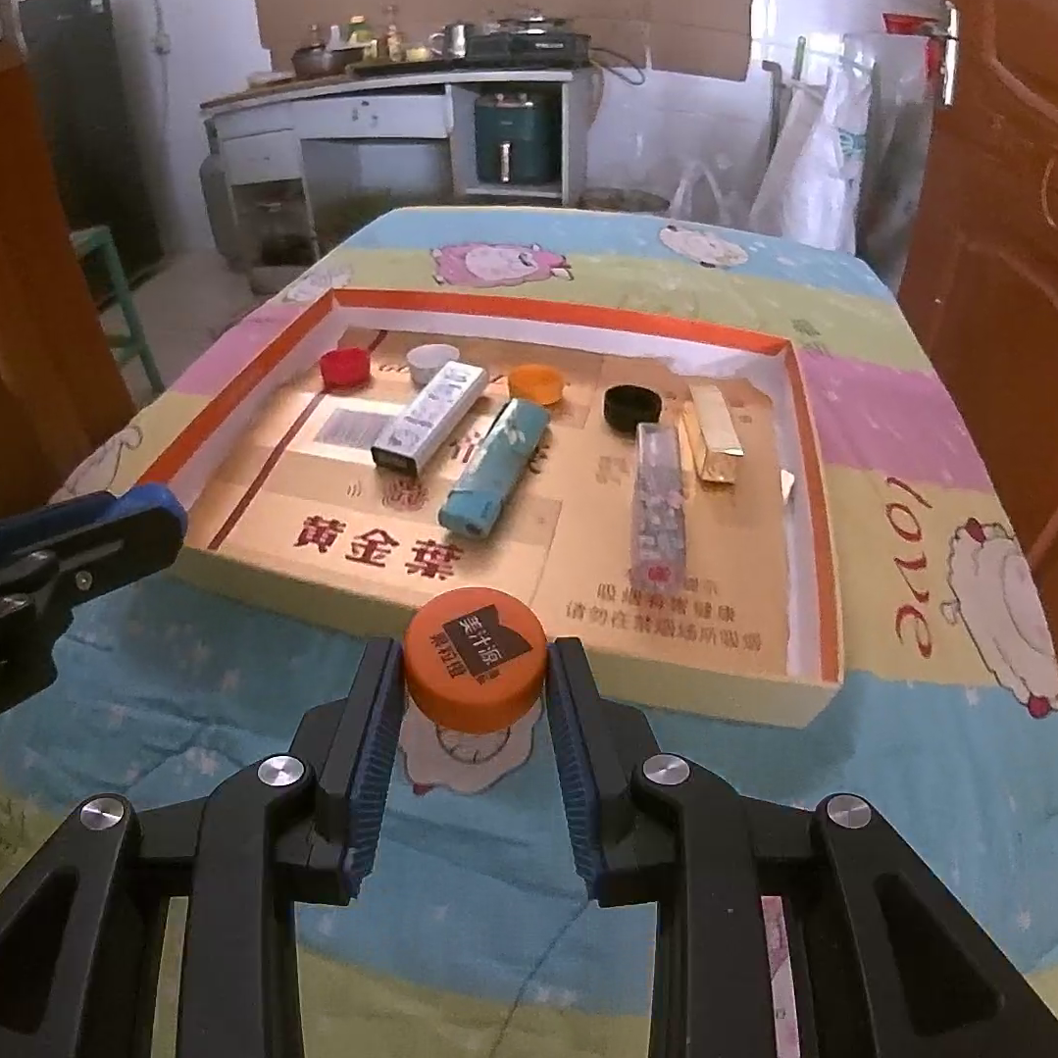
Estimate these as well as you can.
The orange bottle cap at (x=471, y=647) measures 2.8 cm across.
